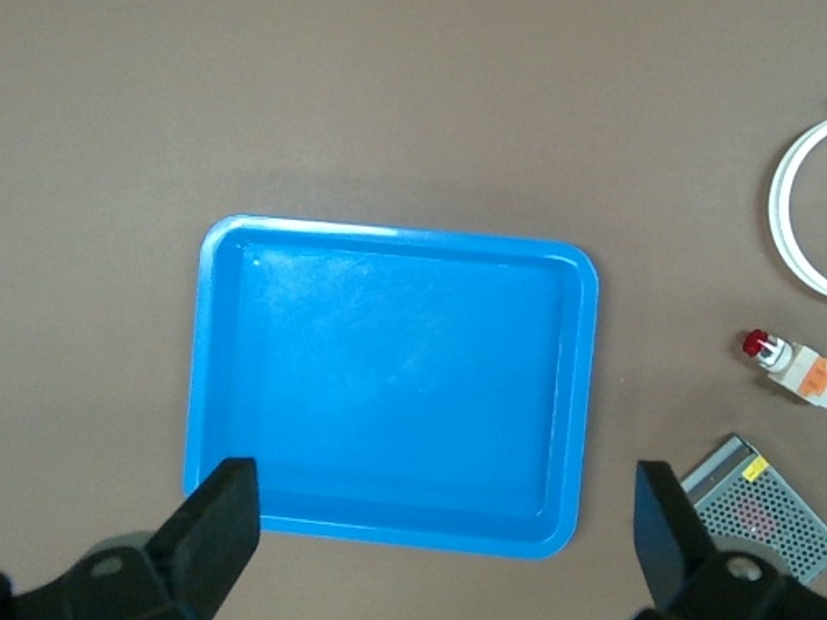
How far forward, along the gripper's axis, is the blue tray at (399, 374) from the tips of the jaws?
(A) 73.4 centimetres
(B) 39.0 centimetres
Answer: B
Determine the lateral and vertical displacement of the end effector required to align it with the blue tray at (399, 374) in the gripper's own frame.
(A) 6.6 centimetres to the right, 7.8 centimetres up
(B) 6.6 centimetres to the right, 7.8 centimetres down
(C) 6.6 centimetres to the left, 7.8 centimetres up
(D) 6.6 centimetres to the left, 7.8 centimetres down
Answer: D
